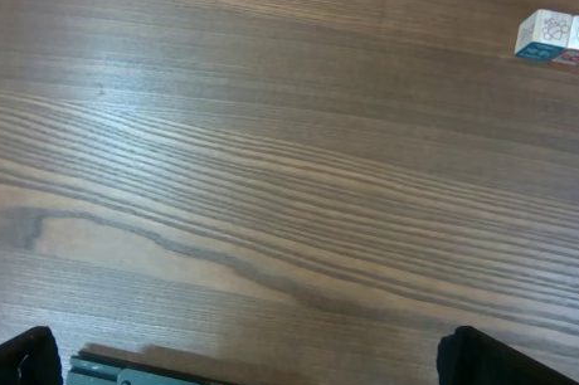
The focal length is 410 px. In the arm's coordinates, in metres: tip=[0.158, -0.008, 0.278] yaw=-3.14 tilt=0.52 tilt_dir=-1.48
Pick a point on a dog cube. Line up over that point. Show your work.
Dog cube: at (545, 28)
Spot straight below the gripper: (270, 260)
Error right in the picture: about 0.241 m
Error up in the picture: about 0.209 m
Picture right, in the arm's axes = (cos(yaw), sin(yaw)) = (cos(-3.14), sin(-3.14)) = (-1.000, -0.002)
Picture up, in the arm's axes = (-sin(yaw), cos(yaw)) = (0.002, -1.000)
Move = error right * picture right + error up * picture up = 0.241 * (-1.000, -0.002) + 0.209 * (0.002, -1.000) = (-0.241, -0.209) m
Goal = tip + move = (0.158, -0.008) + (-0.241, -0.209) = (-0.083, -0.217) m
Distance to move = sqrt((-0.241)^2 + (-0.209)^2) = 0.319 m
Lined up before the move (within 0.02 m)? 0.319 >= 0.02, so no
